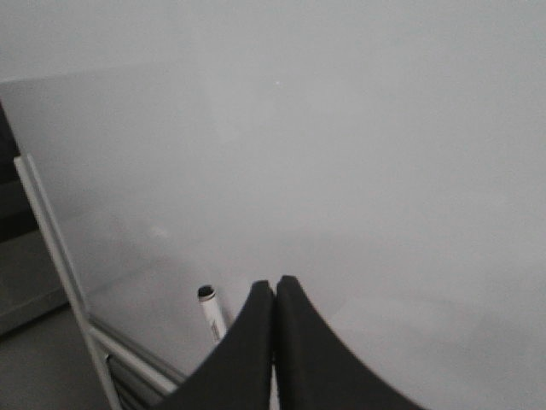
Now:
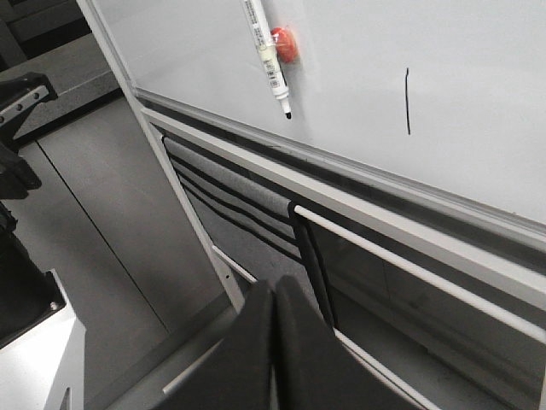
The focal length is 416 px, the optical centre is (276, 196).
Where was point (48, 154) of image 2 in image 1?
out of view
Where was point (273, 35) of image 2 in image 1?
hidden
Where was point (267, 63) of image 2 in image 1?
hidden
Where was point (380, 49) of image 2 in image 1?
hidden
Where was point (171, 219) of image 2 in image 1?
out of view
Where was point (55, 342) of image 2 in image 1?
out of view
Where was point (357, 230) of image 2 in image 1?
out of view
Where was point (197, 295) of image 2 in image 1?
out of view
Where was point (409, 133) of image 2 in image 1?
out of view
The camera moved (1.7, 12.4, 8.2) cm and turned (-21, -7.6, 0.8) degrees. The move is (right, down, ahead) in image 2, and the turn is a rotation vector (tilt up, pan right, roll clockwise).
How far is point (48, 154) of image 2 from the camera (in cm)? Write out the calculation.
Same point in image 1: out of view, so can't triangulate
Depth by eye ≈ 88.2 cm
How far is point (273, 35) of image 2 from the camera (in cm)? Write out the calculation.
Same point in image 1: hidden, so can't triangulate
Depth by eye ≈ 34.2 cm
